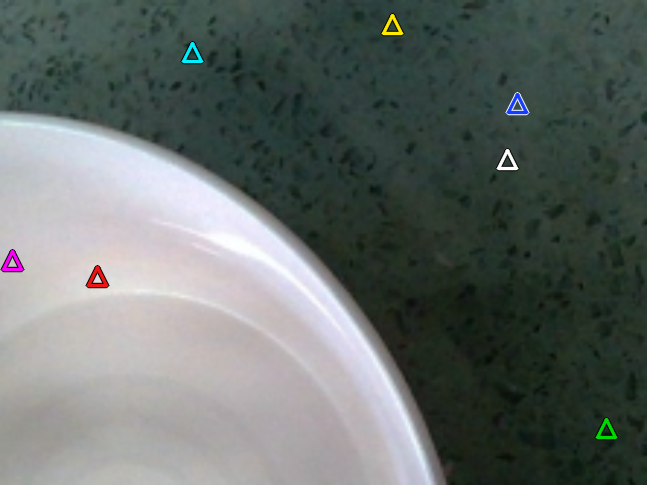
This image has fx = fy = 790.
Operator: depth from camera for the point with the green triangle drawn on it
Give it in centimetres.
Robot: about 11.2 centimetres
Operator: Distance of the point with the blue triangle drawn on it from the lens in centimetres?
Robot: about 12.9 centimetres
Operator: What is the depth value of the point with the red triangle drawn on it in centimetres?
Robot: about 13.4 centimetres
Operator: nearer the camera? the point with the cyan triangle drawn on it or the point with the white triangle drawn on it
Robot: the point with the white triangle drawn on it
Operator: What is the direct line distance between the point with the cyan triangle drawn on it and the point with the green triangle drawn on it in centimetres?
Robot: about 9.8 centimetres
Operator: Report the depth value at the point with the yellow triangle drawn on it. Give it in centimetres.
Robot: about 14.0 centimetres
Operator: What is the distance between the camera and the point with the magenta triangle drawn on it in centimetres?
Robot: about 13.3 centimetres
